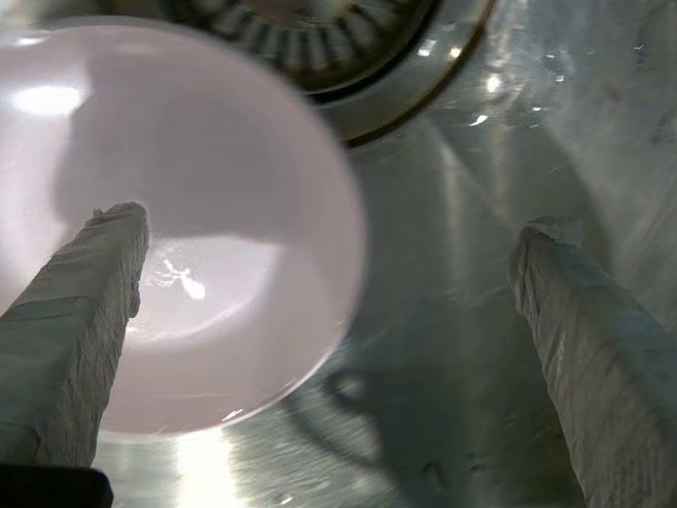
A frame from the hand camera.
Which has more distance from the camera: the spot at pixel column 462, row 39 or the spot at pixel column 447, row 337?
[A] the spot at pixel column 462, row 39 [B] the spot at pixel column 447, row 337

B

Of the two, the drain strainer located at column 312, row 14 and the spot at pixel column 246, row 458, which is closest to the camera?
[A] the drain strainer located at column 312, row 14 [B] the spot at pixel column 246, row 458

A

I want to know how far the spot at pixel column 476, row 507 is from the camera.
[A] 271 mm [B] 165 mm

A

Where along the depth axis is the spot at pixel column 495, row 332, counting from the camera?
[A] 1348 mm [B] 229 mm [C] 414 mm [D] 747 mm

B

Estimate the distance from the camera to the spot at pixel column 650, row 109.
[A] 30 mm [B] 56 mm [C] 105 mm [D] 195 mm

D

